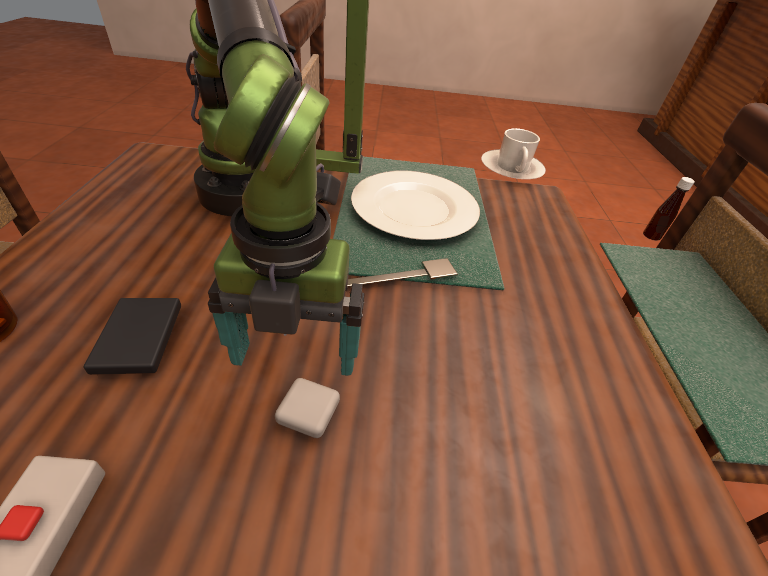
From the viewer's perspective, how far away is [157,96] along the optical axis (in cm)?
316.7

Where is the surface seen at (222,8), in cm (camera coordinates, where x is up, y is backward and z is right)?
(18.0, -26.3, -10.4)

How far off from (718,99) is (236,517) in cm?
372.0

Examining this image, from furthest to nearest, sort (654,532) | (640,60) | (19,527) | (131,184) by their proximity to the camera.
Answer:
1. (640,60)
2. (131,184)
3. (654,532)
4. (19,527)

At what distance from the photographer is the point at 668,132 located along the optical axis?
3.24m

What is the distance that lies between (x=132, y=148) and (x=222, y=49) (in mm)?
848

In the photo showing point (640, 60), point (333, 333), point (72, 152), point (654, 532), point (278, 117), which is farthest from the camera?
point (640, 60)

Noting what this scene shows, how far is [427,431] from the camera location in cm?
48.3

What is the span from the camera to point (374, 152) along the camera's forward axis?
9.130 ft

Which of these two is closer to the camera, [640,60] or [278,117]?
[278,117]

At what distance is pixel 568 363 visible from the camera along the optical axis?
0.58m

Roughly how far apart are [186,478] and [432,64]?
13.380 feet

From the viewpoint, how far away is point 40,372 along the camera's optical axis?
1.619 feet

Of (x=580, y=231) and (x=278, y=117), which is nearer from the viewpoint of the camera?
(x=278, y=117)

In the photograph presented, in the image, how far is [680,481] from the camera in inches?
18.33

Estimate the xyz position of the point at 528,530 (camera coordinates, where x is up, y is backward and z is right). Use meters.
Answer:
(-0.246, -0.413, 0.146)

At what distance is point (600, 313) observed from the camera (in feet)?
2.17

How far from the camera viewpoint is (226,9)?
0.26 metres

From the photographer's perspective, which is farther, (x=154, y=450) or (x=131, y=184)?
(x=131, y=184)

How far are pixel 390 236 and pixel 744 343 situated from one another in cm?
59.0

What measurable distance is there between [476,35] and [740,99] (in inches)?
80.09

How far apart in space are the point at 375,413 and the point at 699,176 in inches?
130.80

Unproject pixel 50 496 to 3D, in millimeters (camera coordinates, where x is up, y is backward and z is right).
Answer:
(-189, -370, -303)
